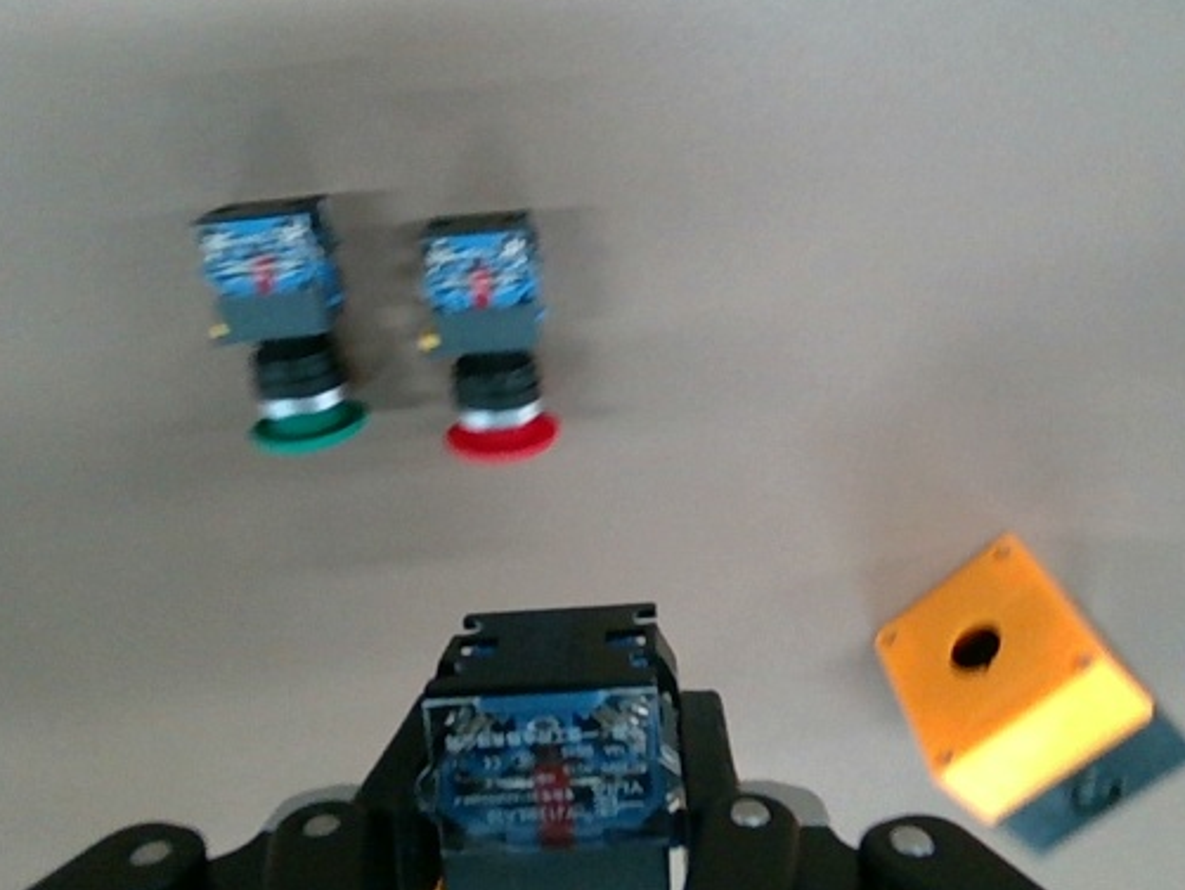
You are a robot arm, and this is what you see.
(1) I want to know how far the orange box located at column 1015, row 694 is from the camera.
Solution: About 32 centimeters from the camera.
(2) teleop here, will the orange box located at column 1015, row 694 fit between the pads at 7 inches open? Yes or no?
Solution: yes
